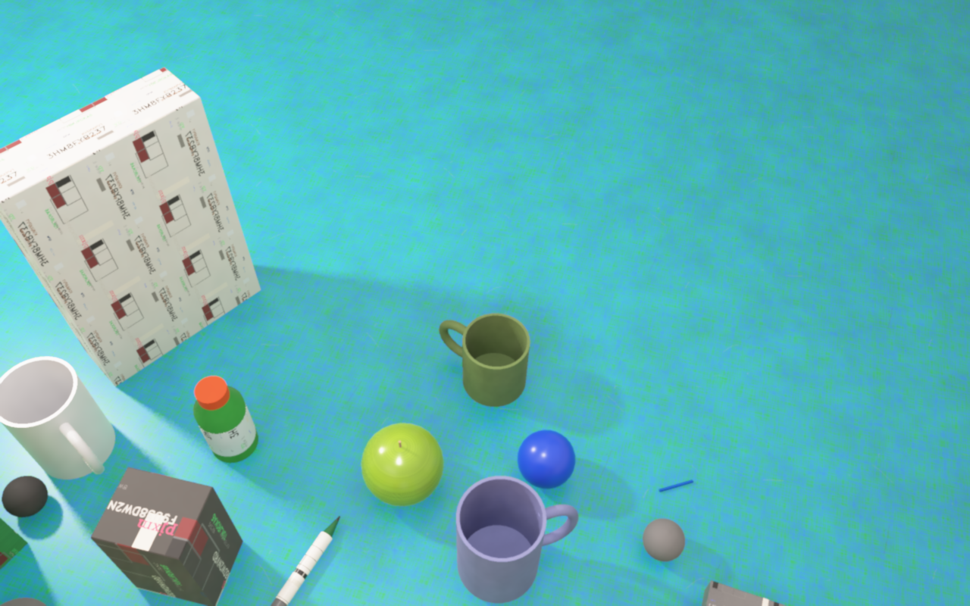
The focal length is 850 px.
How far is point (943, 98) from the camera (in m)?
1.24
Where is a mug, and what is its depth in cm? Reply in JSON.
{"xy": [64, 429], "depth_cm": 79.1}
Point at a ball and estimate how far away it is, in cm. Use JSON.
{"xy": [664, 539], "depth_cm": 79.6}
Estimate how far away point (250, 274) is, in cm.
98.0
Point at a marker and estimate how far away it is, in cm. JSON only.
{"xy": [305, 566], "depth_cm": 80.1}
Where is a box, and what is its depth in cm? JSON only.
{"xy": [169, 536], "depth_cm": 70.0}
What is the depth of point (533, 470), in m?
0.83
